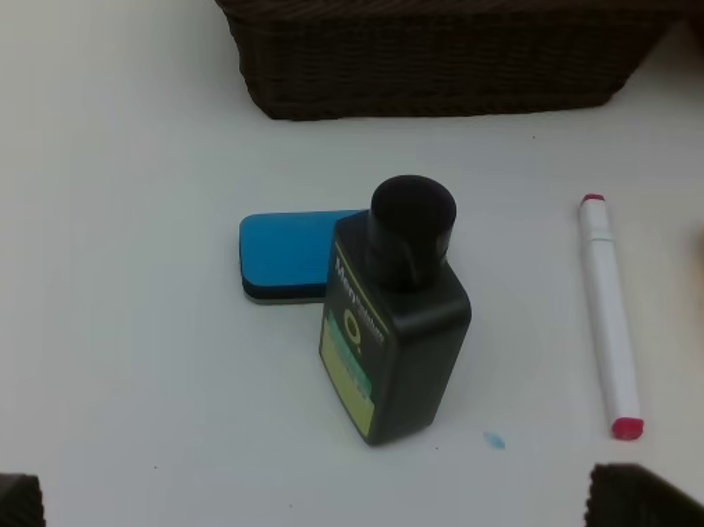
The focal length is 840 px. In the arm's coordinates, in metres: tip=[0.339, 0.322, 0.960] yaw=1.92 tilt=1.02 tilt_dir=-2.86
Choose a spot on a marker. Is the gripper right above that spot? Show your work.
Marker: pixel (598, 250)
Going straight down, the gripper lands: below the picture
Error right in the picture ≈ 0.190 m
Error up in the picture ≈ 0.235 m
Picture right, in the arm's axes = (cos(yaw), sin(yaw)) = (cos(1.92), sin(1.92)) = (-0.342, 0.940)
Picture up, in the arm's axes = (-sin(yaw), cos(yaw)) = (-0.940, -0.342)
Move = error right · picture right + error up · picture up = 0.190 · (-0.342, 0.940) + 0.235 · (-0.940, -0.342) = (-0.286, 0.098) m
Target = tip + move = (0.339, 0.322) + (-0.286, 0.098) = (0.053, 0.420) m
Length of the move = √((-0.286)² + 0.098²) = 0.302 m
Lined up (within 0.02 m)? 0.302 ≥ 0.02, so no
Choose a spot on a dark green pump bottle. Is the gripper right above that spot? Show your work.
Dark green pump bottle: pixel (398, 306)
Going straight down, the gripper lands: below the picture
Error right in the picture ≈ 0.053 m
Error up in the picture ≈ 0.134 m
Picture right, in the arm's axes = (cos(yaw), sin(yaw)) = (cos(1.92), sin(1.92)) = (-0.342, 0.940)
Picture up, in the arm's axes = (-sin(yaw), cos(yaw)) = (-0.940, -0.342)
Move = error right · picture right + error up · picture up = 0.053 · (-0.342, 0.940) + 0.134 · (-0.940, -0.342) = (-0.144, 0.004) m
Target = tip + move = (0.339, 0.322) + (-0.144, 0.004) = (0.195, 0.326) m
Length of the move = √((-0.144)² + 0.004²) = 0.144 m
Lined up (within 0.02 m)? 0.144 ≥ 0.02, so no
